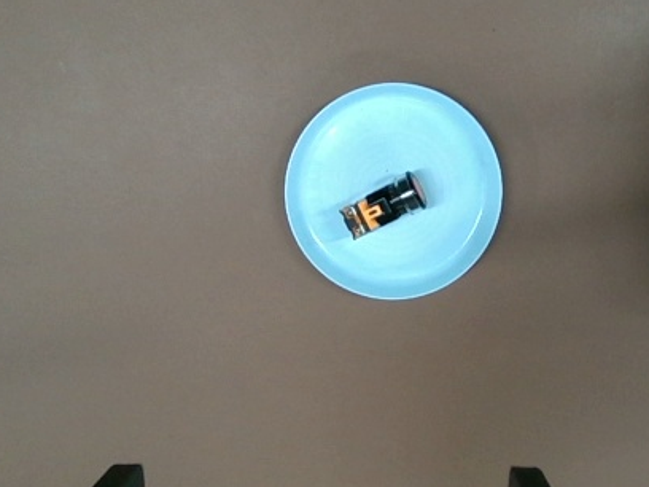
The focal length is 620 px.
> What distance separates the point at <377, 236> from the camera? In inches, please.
21.6 in
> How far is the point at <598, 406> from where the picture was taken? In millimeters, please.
567 mm
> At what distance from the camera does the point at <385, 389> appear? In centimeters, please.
58.7 cm
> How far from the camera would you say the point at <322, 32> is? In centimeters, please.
52.1 cm
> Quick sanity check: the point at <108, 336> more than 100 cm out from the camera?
No
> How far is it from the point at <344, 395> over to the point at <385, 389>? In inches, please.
1.6 in
